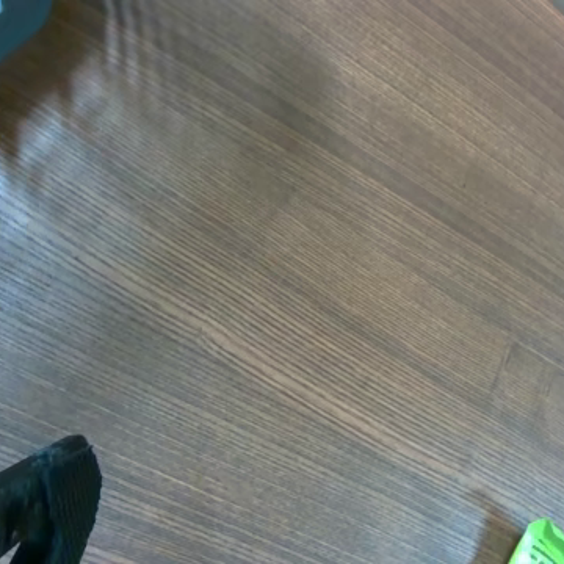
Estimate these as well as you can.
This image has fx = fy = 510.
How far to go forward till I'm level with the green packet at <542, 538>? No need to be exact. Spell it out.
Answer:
Eleven centimetres.
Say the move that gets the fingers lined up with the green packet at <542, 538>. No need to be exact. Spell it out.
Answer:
Right ten centimetres and down seventeen centimetres.
